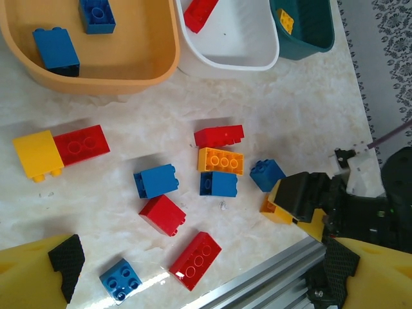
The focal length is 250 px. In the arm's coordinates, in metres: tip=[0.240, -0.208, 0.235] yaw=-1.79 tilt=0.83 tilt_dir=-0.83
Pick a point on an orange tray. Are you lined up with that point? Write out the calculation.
Orange tray: pixel (164, 61)
Spot straight below the gripper: (97, 220)
Error right in the image ≈ 0.052 m
Error up in the image ≈ 0.185 m
Image right, in the arm's axes = (cos(yaw), sin(yaw)) = (cos(-1.79), sin(-1.79)) = (-0.217, -0.976)
Image up, in the arm's axes = (-sin(yaw), cos(yaw)) = (0.976, -0.217)
Move = error right * image right + error up * image up = 0.052 * (-0.217, -0.976) + 0.185 * (0.976, -0.217) = (0.169, -0.091) m
Target = tip + move = (0.240, -0.208) + (0.169, -0.091) = (0.409, -0.299) m
Distance to move = sqrt(0.169^2 + (-0.091)^2) = 0.192 m
Lined up (within 0.02 m)? 0.192 >= 0.02, so no
